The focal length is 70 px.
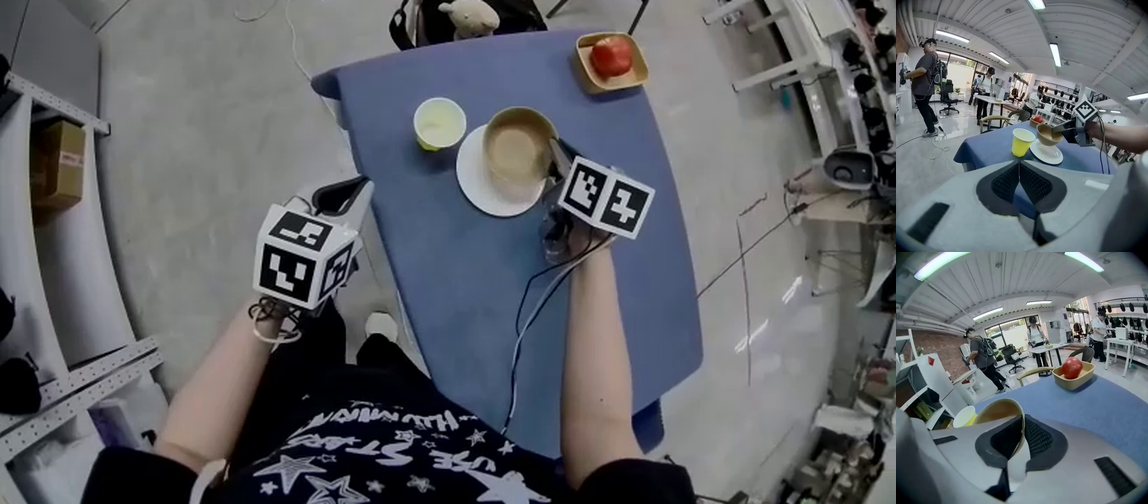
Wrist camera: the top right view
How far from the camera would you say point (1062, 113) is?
3.352 m

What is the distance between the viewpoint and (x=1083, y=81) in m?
2.804

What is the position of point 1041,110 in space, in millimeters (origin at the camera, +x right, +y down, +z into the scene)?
(676, -524, 2448)

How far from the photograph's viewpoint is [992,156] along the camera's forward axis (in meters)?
0.209

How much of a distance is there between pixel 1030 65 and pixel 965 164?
4871 mm

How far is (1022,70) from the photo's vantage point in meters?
4.147

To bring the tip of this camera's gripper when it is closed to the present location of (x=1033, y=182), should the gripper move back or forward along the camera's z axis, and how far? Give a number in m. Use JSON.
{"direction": "back", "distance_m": 0.030}

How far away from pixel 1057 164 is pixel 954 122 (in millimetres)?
2318

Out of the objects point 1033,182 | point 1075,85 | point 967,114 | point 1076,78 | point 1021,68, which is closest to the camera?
point 1033,182

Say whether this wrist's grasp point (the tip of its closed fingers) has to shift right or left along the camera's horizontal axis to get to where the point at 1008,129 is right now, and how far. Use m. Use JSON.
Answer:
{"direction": "left", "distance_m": 0.076}

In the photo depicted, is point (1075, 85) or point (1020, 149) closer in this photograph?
point (1020, 149)

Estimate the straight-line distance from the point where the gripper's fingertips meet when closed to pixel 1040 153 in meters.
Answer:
0.184

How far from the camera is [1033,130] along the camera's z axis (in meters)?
0.500

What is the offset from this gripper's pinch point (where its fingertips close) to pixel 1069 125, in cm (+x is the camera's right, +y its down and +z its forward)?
(17.8, -5.4, 14.7)

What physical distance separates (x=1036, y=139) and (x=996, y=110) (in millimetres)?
3494

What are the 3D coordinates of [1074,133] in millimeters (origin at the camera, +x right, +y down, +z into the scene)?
(214, 31, 267)

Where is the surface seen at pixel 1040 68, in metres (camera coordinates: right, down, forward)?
(1.098, -3.235, 3.526)

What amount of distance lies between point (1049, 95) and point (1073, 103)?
1212 mm

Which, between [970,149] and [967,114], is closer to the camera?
[970,149]

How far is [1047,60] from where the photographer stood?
256.0cm

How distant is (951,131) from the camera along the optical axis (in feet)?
4.033

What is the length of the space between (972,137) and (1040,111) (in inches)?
95.99

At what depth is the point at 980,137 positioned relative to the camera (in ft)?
0.872

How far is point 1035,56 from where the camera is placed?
2432mm

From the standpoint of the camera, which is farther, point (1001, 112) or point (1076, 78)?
point (1076, 78)

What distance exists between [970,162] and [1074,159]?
482 millimetres

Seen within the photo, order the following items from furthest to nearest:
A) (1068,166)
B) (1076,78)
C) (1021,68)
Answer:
1. (1021,68)
2. (1076,78)
3. (1068,166)
